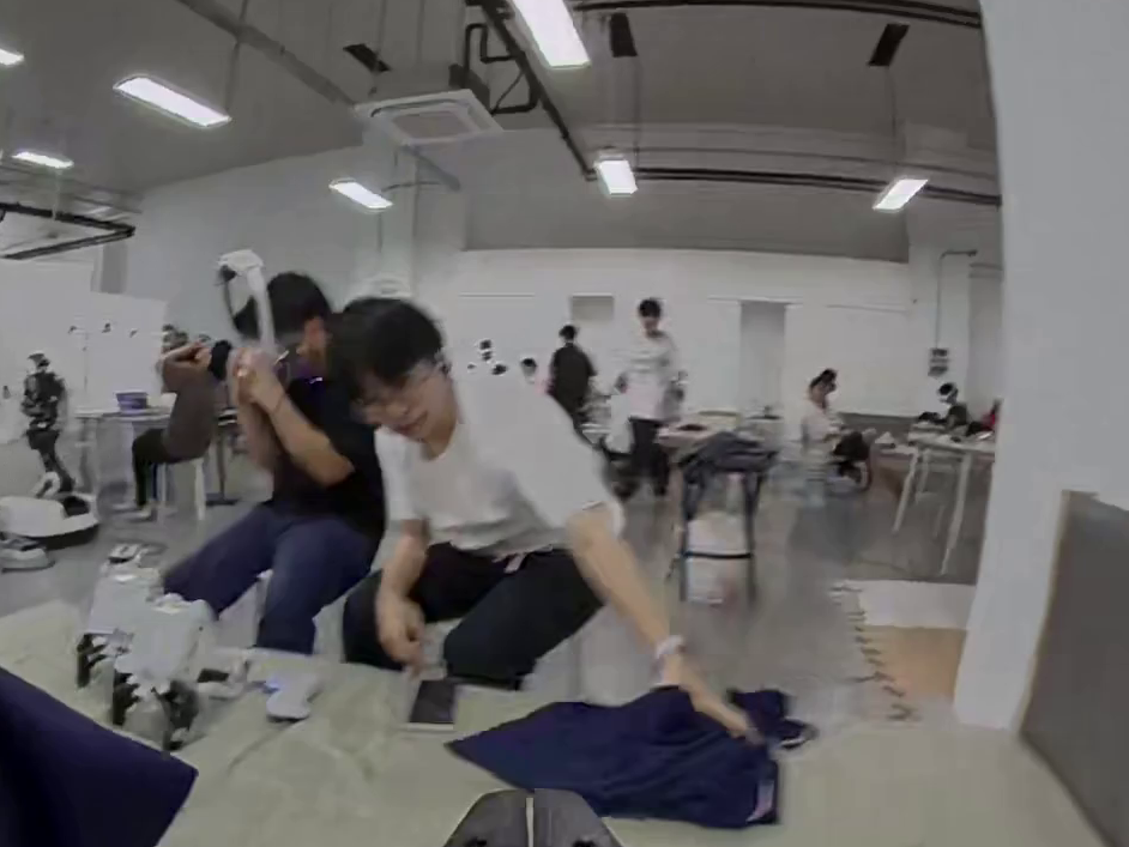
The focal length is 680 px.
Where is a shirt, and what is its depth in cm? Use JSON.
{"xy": [514, 472], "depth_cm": 120.1}
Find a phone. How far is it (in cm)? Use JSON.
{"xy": [434, 695], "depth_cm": 103.1}
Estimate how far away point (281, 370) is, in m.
1.633
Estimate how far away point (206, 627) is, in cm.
89.2
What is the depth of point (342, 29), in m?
6.481
